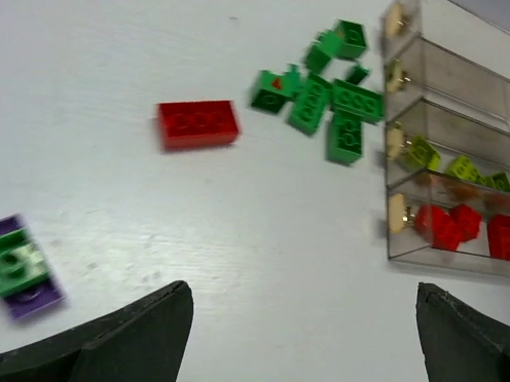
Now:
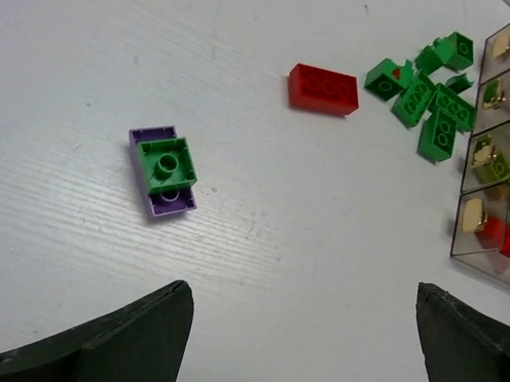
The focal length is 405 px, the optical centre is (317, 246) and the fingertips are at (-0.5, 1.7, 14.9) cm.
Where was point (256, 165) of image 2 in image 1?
[137, 225]
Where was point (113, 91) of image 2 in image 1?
out of view
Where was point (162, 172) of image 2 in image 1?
[10, 270]
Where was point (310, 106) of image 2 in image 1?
[186, 144]
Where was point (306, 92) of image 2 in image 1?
[176, 132]
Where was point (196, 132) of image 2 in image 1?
[56, 209]
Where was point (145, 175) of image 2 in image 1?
out of view
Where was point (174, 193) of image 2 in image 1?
[33, 289]
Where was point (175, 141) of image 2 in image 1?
[11, 235]
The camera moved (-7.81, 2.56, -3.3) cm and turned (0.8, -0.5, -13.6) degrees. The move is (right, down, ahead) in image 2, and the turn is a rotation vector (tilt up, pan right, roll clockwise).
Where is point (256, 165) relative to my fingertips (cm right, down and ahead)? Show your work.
Match in image 1: (137, 225)
Lens distortion: small
With the camera's turn undone = (137, 225) rotated by (-0.8, 0.5, 13.6) degrees = (151, 190)
Disparity in x = 151 - 256 = -105 px
Pixels from centre = 151 - 317 = -166 px
Depth = (focal length × move right - pixels from centre × move ahead) / disparity = (405 × (-7.81) - (-166) × (-3.3)) / (-105) = (-3163.05 - 547.8) / (-105) = -3710.85 / (-105) = 35.3 cm
Right of the camera = (x - centre x) × depth / focal length = (256 - 317) × 35.3 / 405 = -5.3 cm
Down from the camera = (y - centre y) × depth / focal length = (165 - 246) × 35.3 / 405 = -7.1 cm
From the fingertips = (right, down, depth) - fingertips = (-5.3, -7.1, 35.3) - (-0.5, 1.7, 14.9) = (-4.8, -8.8, 20.4) cm
Between the fingers? no
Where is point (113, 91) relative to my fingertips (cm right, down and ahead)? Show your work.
Match in image 1: out of view, so can't triangulate
Depth ≈ 29.8 cm
Right of the camera ≈ -15.2 cm
Down from the camera ≈ -11.5 cm
From the fingertips = (right, down, depth) - fingertips = (-15.2, -11.5, 29.8) - (-0.5, 1.7, 14.9) = (-14.7, -13.2, 14.9) cm
Between the fingers? no
